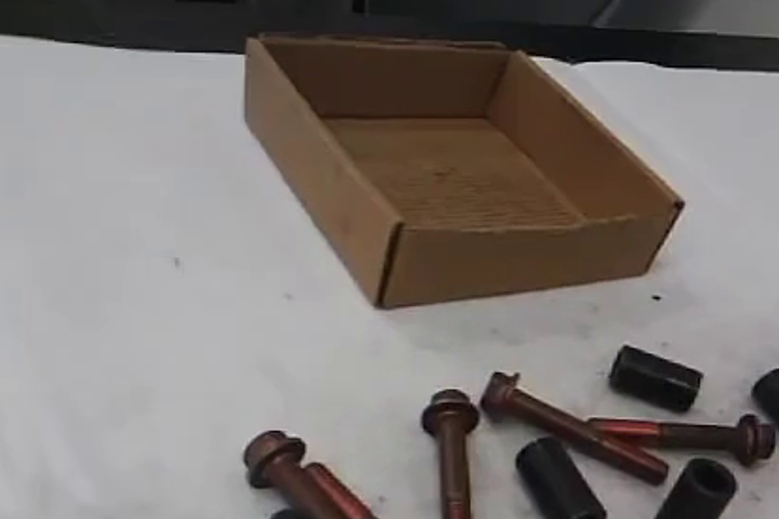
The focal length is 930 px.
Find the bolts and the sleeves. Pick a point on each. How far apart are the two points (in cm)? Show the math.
Bolts: pixel (454, 484), depth ≈ 29.3 cm
Sleeves: pixel (561, 487), depth ≈ 29.7 cm
Difference in the image plane ≈ 3.4 cm
Depth difference = 29.7 − 29.3 = 0.4 cm
Distance = √(difference in the image plane² + depth difference²) = √(3.4² + 0.4²) = 3.4 cm
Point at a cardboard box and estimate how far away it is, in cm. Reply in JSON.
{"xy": [514, 260], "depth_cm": 38.6}
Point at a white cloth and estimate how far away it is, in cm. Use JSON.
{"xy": [64, 269], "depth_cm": 32.7}
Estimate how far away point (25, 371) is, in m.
0.29
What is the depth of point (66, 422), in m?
0.28
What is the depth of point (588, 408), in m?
0.35
